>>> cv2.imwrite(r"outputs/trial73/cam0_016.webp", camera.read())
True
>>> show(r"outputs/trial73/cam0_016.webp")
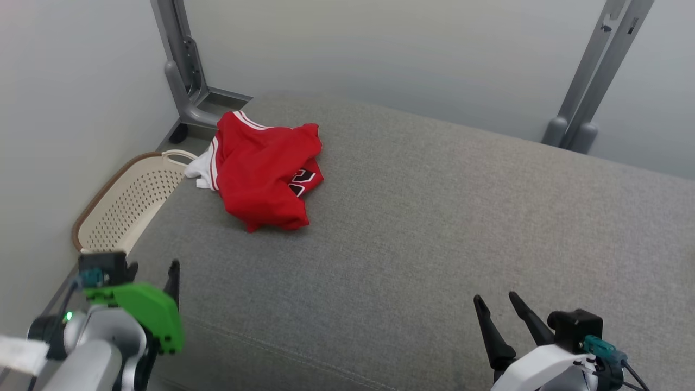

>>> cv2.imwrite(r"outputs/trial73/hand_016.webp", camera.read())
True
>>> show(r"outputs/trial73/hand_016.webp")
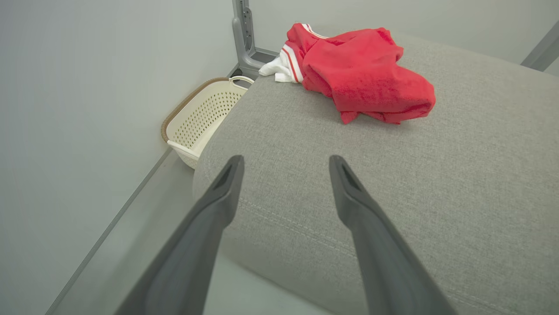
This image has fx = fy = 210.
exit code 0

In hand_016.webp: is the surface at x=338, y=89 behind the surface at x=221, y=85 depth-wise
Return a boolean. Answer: False
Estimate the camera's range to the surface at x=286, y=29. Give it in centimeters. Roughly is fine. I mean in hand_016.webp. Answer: 86
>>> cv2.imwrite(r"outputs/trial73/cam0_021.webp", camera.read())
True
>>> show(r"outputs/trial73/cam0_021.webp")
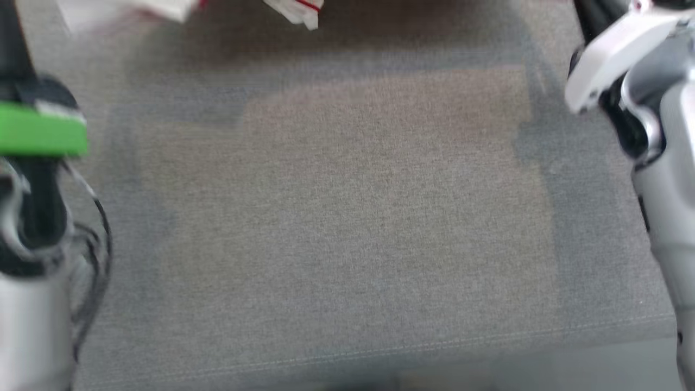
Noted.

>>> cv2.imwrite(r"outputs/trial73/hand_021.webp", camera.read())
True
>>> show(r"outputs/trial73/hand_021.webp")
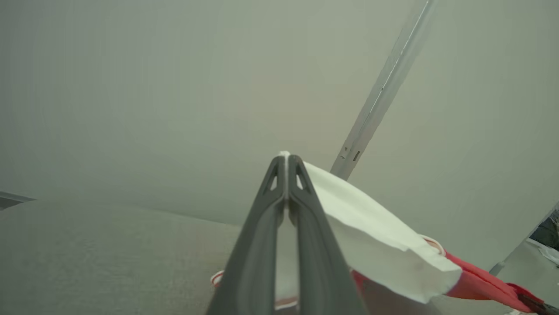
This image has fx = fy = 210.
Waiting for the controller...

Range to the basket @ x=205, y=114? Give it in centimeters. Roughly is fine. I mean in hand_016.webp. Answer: 69
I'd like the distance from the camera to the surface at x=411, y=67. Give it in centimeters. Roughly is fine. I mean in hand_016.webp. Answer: 36
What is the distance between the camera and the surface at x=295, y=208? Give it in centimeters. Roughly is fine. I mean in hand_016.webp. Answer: 24
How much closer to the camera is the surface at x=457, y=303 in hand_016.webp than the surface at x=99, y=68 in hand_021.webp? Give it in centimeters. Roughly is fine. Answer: 30
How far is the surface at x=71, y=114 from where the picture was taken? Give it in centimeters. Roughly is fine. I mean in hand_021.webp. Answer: 52
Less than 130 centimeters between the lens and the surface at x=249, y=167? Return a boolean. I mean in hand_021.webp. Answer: True
